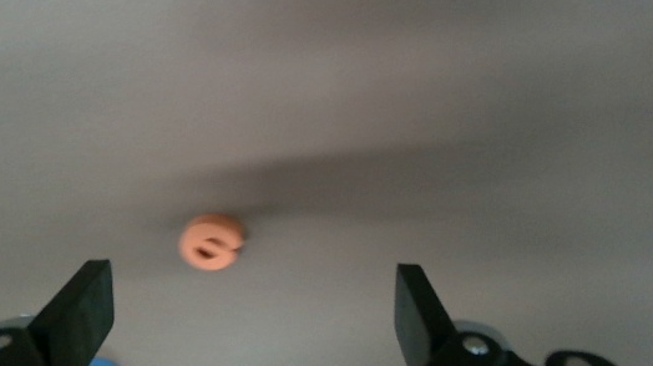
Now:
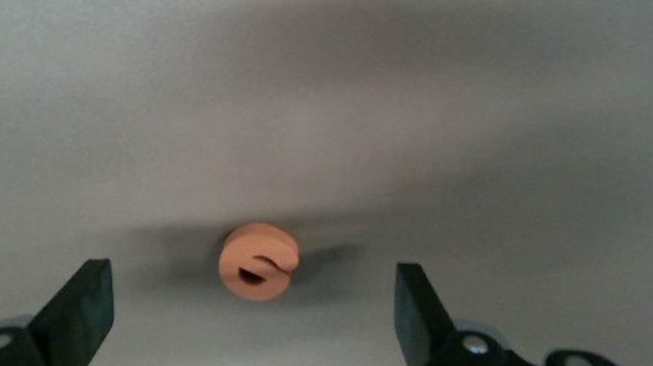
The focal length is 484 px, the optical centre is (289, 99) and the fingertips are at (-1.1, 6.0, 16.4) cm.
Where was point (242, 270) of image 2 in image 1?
[198, 249]
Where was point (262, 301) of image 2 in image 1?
[214, 270]
